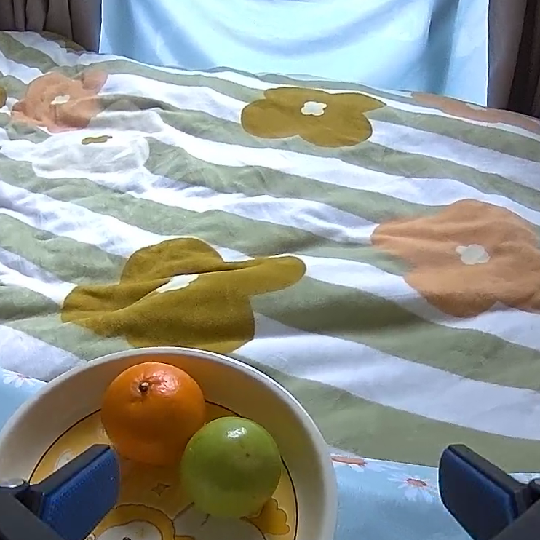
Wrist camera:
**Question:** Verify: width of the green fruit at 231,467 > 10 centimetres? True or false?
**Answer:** False.

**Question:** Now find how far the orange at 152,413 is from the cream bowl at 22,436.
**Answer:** ~9.0 centimetres.

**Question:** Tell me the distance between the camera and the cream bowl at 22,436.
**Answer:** ~29.8 centimetres.

